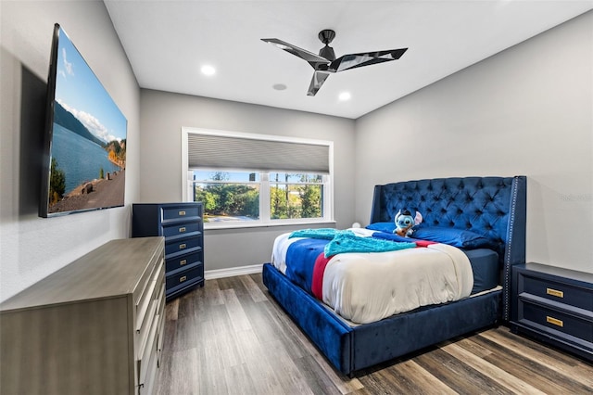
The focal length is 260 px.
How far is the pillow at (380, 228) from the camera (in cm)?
347.9
